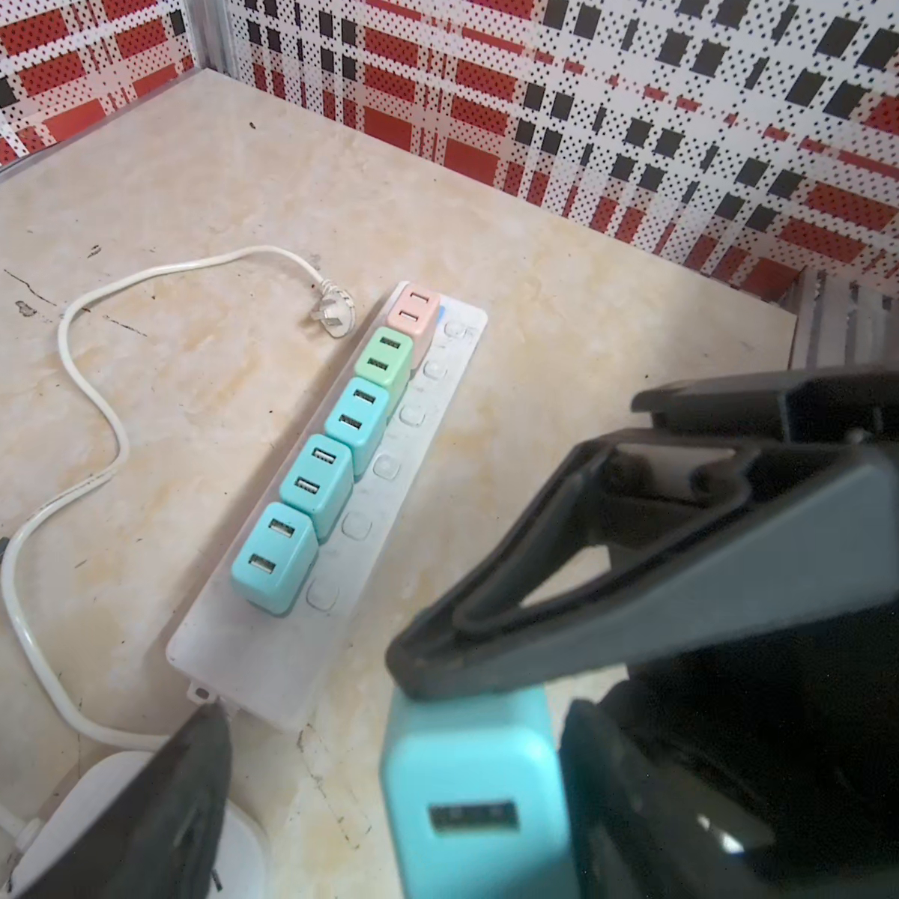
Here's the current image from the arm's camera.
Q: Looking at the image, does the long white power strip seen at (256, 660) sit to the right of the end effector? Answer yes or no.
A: no
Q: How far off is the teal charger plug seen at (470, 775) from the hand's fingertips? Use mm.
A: approx 28 mm
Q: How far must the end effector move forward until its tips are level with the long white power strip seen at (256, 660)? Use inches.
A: About 4.8 in, forward only.
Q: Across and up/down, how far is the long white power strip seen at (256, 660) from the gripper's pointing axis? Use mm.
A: It's 67 mm left and 118 mm down in the gripper's frame.
